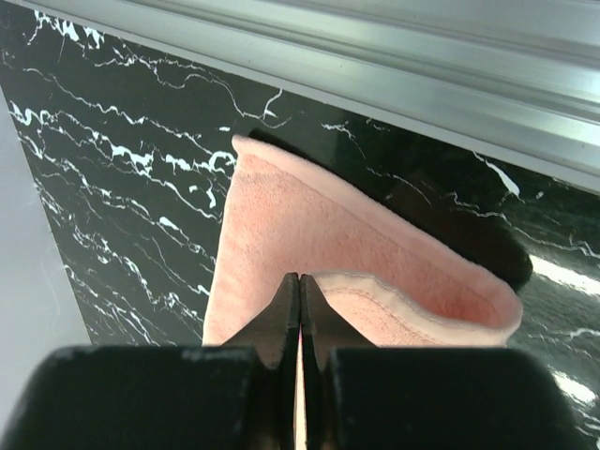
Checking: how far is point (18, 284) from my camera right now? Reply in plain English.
From the lens, point (18, 284) is about 53.3 centimeters away.
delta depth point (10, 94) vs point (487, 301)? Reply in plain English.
From the camera, point (10, 94) is more distant than point (487, 301) by 23.1 centimeters.
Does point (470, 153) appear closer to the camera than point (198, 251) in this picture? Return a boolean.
True
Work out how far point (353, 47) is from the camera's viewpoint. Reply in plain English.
In this image, the depth of point (353, 47) is roughly 17.8 centimeters.
